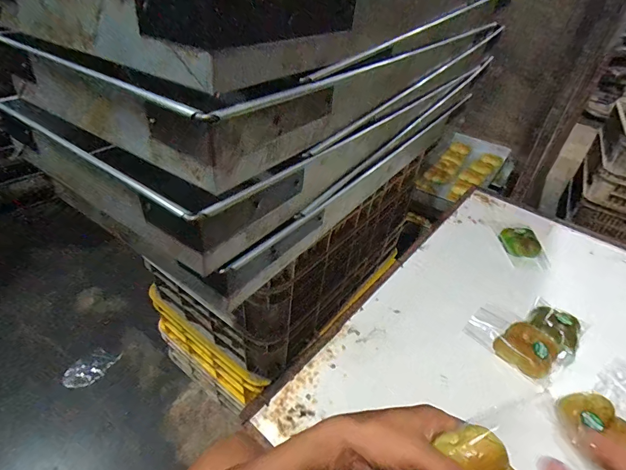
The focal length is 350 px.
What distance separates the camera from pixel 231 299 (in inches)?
13.82

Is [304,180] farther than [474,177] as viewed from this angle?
No

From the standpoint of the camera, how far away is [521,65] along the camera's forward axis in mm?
1977

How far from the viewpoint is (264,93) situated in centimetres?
26.7

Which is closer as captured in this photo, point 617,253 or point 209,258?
point 209,258

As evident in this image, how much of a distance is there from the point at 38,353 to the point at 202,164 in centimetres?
110.4

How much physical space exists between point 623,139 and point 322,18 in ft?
5.111

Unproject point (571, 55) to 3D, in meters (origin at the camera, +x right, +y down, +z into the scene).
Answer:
(1.348, -0.934, 1.828)

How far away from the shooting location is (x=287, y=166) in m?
0.329

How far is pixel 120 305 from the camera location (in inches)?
43.21

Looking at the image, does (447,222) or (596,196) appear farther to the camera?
(596,196)

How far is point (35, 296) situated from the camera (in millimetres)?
954

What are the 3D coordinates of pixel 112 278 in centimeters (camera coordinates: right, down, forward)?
(-59.1, 12.8, 104.1)

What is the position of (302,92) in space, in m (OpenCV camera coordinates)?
(-0.009, -0.121, 0.299)

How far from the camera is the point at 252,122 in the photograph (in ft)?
0.871

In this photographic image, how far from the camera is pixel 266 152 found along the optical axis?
294mm

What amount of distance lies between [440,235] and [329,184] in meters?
0.798

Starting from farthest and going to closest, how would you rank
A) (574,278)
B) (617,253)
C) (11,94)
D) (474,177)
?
(474,177), (617,253), (574,278), (11,94)

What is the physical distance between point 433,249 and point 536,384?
0.434 metres

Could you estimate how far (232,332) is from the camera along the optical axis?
2.209 feet

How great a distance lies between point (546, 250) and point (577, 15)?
1445 mm

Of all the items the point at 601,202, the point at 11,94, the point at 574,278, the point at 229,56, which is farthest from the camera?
the point at 601,202

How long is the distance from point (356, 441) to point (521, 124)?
228.9 centimetres
